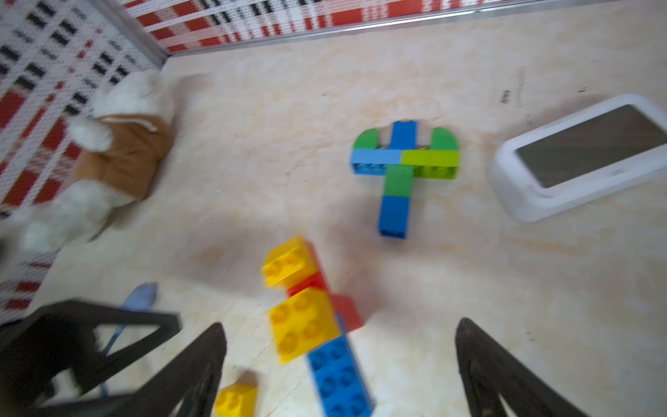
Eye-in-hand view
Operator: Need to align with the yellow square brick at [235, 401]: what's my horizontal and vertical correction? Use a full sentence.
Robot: To center the yellow square brick at [235, 401] on the tool axis, the gripper moves 10.6 cm left and 19.2 cm down.
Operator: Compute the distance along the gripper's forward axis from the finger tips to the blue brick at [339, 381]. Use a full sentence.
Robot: Ignoring sideways offset, the blue brick at [339, 381] is ahead of the fingertips along the approach axis by 3.1 cm.
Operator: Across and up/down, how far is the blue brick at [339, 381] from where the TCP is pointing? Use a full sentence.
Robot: Aligning the claw with the blue brick at [339, 381] in the gripper frame takes 0.1 cm right and 8.6 cm down.
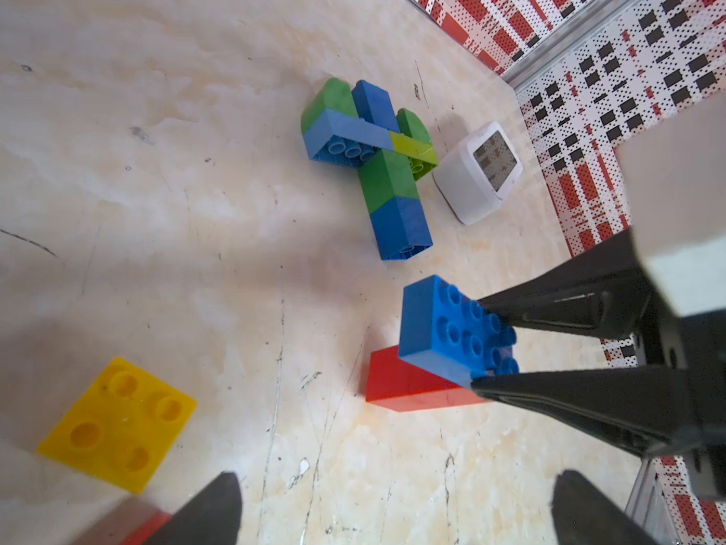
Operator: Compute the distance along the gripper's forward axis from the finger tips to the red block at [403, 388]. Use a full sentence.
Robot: Ignoring sideways offset, the red block at [403, 388] is ahead of the fingertips along the approach axis by 9.7 cm.
